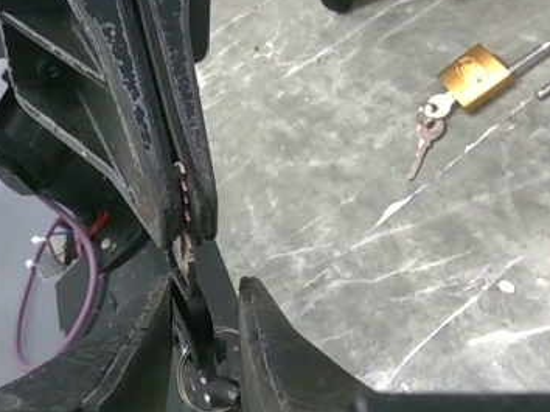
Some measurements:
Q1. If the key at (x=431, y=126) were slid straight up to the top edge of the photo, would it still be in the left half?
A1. no

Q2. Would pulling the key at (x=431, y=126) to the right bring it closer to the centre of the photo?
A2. no

